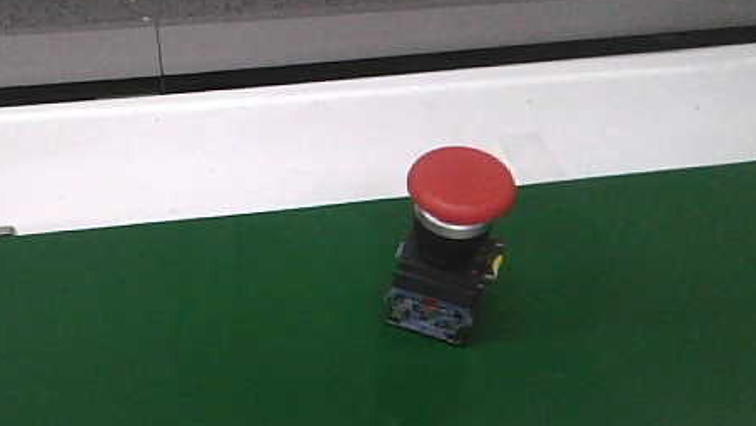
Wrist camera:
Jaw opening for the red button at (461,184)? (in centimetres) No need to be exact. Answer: 4 centimetres
